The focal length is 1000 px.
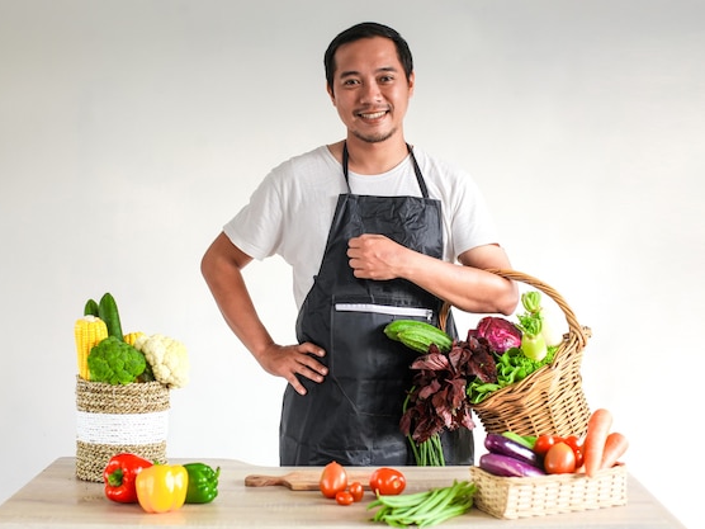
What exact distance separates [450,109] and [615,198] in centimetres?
92

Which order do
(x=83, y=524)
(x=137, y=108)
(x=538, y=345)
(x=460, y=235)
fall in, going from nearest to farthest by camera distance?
(x=83, y=524)
(x=538, y=345)
(x=460, y=235)
(x=137, y=108)

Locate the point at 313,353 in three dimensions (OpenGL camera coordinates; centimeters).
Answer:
(-12, -27, -301)

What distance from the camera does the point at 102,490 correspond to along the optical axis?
92.5 inches

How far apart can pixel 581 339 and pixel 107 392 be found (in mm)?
1224

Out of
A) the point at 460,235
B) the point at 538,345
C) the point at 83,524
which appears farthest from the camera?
the point at 460,235

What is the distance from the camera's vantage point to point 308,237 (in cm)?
307

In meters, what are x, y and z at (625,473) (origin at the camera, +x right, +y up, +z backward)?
(0.61, -0.47, -2.23)

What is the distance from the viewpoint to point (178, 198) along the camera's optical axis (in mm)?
4871

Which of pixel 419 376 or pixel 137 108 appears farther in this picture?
pixel 137 108

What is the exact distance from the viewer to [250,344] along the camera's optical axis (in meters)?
3.29

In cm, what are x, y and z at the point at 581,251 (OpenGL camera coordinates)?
(113, 6, -493)

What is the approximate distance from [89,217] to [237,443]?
1319 millimetres

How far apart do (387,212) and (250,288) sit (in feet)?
6.50

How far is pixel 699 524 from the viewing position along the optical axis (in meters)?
4.97

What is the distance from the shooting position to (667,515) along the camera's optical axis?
2171mm

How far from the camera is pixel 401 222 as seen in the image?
300cm

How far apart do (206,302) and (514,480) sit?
118 inches

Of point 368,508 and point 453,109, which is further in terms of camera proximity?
point 453,109

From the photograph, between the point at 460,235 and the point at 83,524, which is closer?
the point at 83,524

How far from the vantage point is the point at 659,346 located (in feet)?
16.3

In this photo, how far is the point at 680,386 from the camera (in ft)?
16.2

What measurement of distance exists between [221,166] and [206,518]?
9.76 feet
